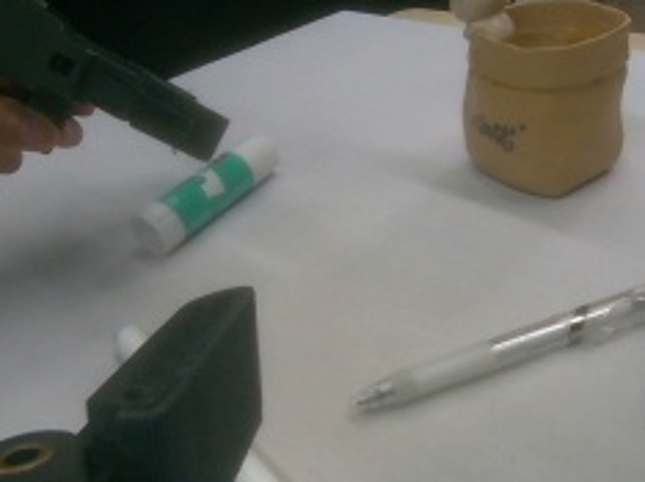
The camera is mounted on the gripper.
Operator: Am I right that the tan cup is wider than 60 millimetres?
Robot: Yes
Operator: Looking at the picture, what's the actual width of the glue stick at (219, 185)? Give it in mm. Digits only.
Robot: 25
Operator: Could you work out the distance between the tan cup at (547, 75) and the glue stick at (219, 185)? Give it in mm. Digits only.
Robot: 183
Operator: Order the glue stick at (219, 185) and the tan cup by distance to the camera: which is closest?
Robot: tan cup
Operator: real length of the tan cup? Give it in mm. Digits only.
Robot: 104
